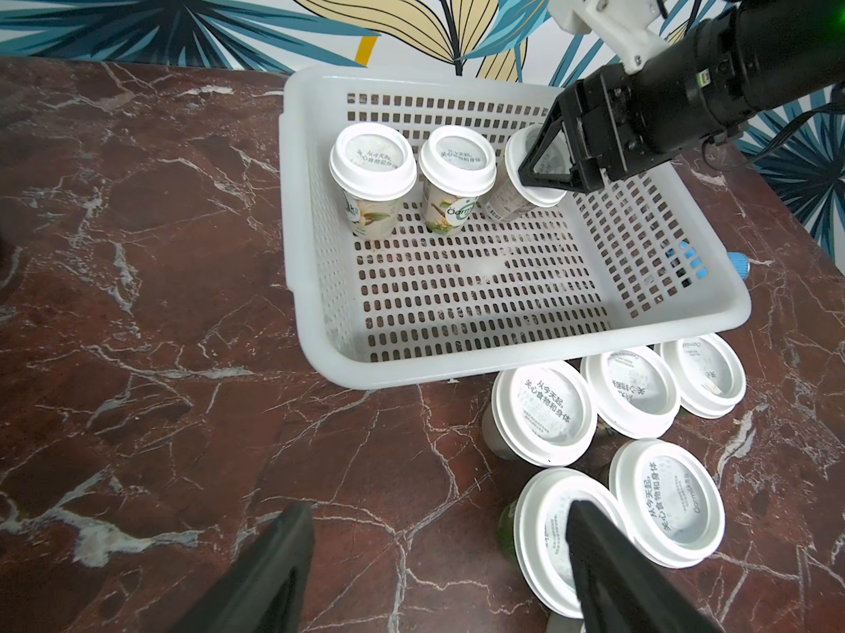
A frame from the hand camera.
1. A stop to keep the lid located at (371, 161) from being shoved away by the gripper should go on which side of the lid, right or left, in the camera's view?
left
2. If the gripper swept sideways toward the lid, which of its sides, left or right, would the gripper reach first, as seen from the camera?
right
